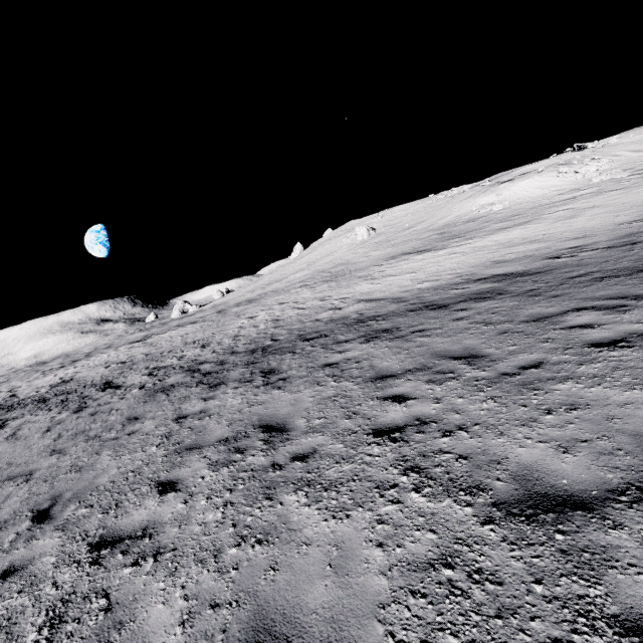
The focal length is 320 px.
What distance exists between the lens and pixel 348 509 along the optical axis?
3.59 m

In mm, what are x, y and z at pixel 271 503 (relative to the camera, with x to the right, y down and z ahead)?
(-630, 2309, 4070)

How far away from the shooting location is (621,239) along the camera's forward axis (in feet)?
43.8

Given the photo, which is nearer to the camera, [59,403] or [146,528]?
[146,528]

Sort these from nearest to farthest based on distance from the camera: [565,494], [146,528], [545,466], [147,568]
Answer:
[565,494] → [545,466] → [147,568] → [146,528]

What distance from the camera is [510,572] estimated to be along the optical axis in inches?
98.0

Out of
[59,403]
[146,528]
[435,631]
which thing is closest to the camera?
[435,631]

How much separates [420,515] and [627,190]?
32077mm

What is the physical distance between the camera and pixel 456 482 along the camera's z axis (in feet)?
11.5

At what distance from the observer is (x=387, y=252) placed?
34812 mm

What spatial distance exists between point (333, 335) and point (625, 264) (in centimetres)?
941

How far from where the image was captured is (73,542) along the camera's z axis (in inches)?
178

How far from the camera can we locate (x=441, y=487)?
3502 mm

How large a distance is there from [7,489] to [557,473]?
10322 millimetres

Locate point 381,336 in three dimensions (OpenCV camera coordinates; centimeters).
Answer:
(190, 46, 1020)

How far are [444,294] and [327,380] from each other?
25.9 ft

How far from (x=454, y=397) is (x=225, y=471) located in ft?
12.7

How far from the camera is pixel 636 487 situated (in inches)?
112

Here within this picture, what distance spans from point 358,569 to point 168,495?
11.3ft

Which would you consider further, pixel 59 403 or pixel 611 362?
pixel 59 403

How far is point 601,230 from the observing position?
16.1m

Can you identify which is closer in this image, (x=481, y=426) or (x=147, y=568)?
(x=147, y=568)

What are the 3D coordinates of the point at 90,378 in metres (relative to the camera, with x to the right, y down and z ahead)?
(-15.23, 3.75, 21.23)
